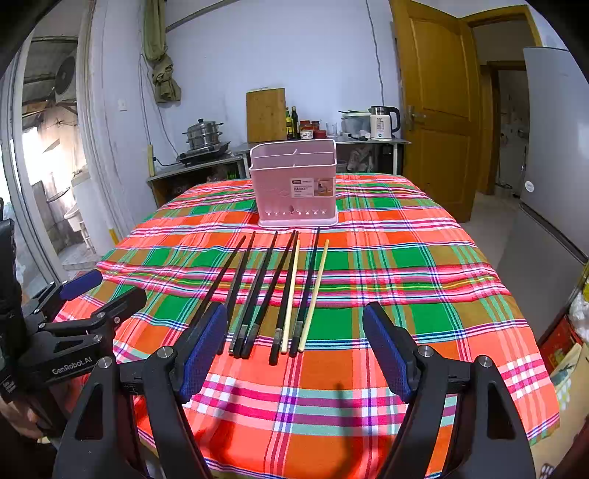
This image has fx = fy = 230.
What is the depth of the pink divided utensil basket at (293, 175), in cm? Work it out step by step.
True size ≈ 13.9 cm
Opposite edges: (253, 186), (334, 182)
Apparent size = √((334 - 253)² + (186 - 182)²) = 81 px
Depth = focal length × true size / apparent size = 230 × 13.9 / 81 = 39.5 cm
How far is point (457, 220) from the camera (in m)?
1.731
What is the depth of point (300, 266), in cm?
31.0
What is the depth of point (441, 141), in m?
1.340
